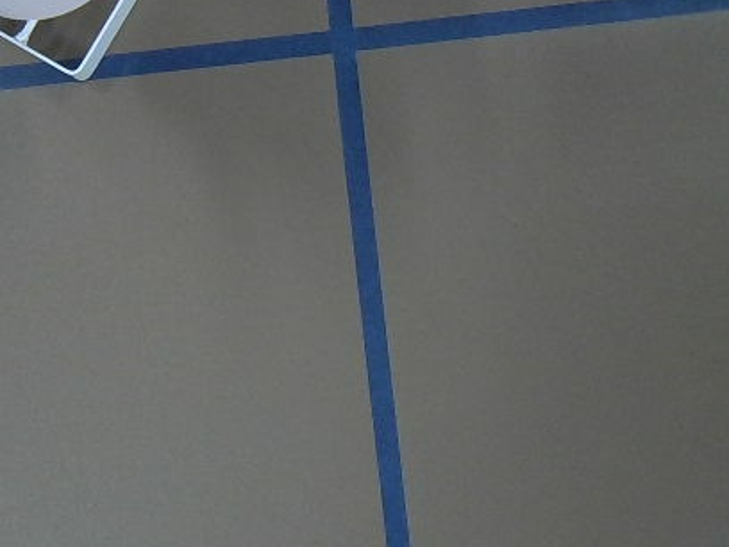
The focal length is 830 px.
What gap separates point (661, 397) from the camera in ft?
1.20

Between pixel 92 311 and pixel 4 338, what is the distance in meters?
0.04

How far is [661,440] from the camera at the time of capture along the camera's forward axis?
36.5 centimetres

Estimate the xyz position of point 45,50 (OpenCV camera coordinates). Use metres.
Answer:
(-0.135, -0.094, 0.342)

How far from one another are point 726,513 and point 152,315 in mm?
259

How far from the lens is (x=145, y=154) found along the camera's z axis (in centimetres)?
34.7

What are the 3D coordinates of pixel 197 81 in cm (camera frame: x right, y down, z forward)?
(-7.1, -8.2, 34.7)

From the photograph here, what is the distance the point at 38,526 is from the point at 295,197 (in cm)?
17.9

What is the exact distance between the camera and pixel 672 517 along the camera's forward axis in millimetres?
367

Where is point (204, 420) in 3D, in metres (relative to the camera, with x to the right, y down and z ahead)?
(-0.068, 0.063, 0.355)

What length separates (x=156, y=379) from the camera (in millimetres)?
353

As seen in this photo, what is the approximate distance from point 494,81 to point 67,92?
18.2cm

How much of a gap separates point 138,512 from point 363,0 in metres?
0.24

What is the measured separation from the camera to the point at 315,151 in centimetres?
35.1

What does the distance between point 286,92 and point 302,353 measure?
0.365 ft

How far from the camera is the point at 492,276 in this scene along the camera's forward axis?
35.8cm

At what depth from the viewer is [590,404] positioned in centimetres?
36.3

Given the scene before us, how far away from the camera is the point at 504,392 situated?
0.36m
